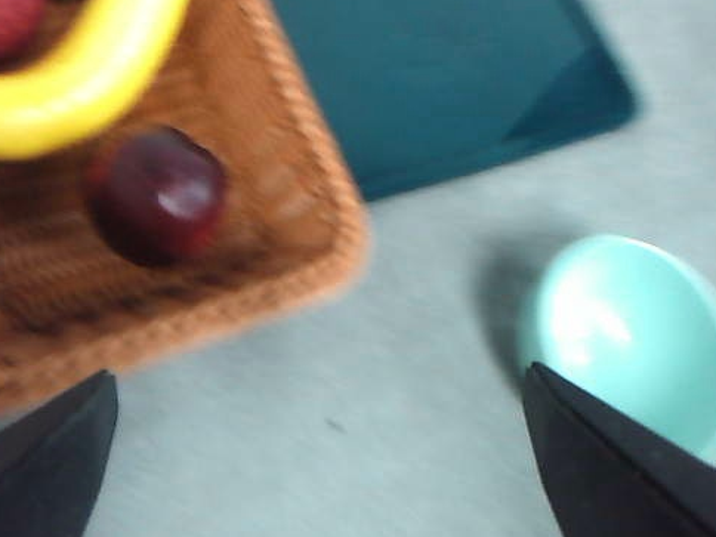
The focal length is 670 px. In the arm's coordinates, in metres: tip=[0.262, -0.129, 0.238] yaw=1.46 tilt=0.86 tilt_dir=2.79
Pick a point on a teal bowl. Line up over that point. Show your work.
Teal bowl: pixel (623, 318)
Spot straight below the gripper: (201, 493)
Offset right in the image ~ 0.246 m
Offset up in the image ~ 0.103 m
Image right, in the arm's axes = (cos(yaw), sin(yaw)) = (cos(1.46), sin(1.46)) = (0.111, 0.994)
Image up, in the arm's axes = (-sin(yaw), cos(yaw)) = (-0.994, 0.111)
Move = offset right * image right + offset up * image up = 0.246 * (0.111, 0.994) + 0.103 * (-0.994, 0.111) = (-0.075, 0.256) m
Target = tip + move = (0.262, -0.129) + (-0.075, 0.256) = (0.187, 0.127) m
Length of the move = sqrt((-0.075)**2 + 0.256**2) = 0.267 m
Lined up to begin with (within 0.02 m)? 0.267 >= 0.02, so no
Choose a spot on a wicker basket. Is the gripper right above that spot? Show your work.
Wicker basket: pixel (8, 304)
Spot straight below the gripper: (201, 493)
Offset right in the image ~ -0.094 m
Offset up in the image ~ 0.077 m
Image right, in the arm's axes = (cos(yaw), sin(yaw)) = (cos(1.46), sin(1.46)) = (0.111, 0.994)
Image up, in the arm's axes = (-sin(yaw), cos(yaw)) = (-0.994, 0.111)
Move = offset right * image right + offset up * image up = -0.094 * (0.111, 0.994) + 0.077 * (-0.994, 0.111) = (-0.087, -0.085) m
Target = tip + move = (0.262, -0.129) + (-0.087, -0.085) = (0.175, -0.214) m
Length of the move = sqrt((-0.087)**2 + (-0.085)**2) = 0.122 m
Lined up (within 0.02 m)? 0.122 >= 0.02, so no
